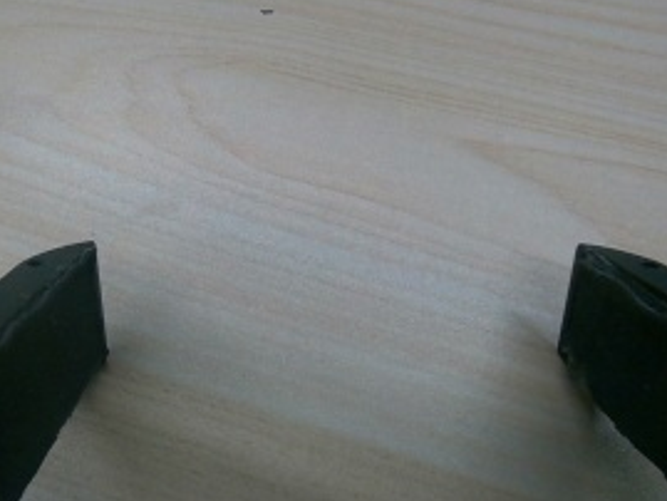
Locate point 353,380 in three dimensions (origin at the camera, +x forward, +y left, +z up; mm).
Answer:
(98, -3, -23)

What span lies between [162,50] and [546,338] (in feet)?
0.361

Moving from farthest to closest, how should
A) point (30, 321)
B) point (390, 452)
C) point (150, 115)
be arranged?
point (150, 115) → point (390, 452) → point (30, 321)

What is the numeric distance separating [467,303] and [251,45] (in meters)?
0.083

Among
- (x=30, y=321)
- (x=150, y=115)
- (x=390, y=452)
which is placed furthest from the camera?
(x=150, y=115)

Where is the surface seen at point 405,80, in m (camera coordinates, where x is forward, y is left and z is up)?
(0.132, -0.017, 0.042)

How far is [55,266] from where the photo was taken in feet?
0.238

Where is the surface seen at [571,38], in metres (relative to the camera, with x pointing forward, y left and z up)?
(0.143, -0.061, 0.055)

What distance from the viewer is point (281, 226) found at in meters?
0.111

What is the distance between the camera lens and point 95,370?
90 mm

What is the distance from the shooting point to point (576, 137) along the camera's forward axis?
12.8cm

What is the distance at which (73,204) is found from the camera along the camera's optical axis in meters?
0.110

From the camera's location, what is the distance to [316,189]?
116 millimetres

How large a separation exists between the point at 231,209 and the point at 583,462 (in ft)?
0.260

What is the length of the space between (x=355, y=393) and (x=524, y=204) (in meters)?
0.055

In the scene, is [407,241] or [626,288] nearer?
[626,288]

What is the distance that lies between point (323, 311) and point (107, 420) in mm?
43

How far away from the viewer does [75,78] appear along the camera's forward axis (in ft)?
0.413

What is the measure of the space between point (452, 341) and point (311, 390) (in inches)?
1.10

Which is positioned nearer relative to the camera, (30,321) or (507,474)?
(30,321)

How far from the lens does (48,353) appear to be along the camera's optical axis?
0.067 m

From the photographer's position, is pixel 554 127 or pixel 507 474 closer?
pixel 507 474

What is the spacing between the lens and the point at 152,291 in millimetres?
103
